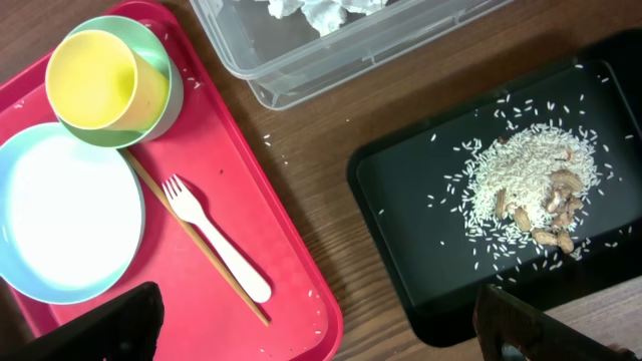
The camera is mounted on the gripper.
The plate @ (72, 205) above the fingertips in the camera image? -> yes
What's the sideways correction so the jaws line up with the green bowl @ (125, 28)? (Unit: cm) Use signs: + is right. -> -17.3
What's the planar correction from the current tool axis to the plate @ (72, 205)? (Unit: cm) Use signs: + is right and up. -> (-26.2, -9.6)
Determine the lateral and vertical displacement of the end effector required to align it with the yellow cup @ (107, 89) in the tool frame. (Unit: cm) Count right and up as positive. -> (-18.1, 2.6)
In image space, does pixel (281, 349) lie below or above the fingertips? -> below
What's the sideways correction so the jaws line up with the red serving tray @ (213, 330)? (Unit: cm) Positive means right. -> -10.8
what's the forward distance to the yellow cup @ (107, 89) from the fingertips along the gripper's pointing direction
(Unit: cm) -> 21.0
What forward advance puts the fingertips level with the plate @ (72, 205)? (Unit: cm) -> 22.7
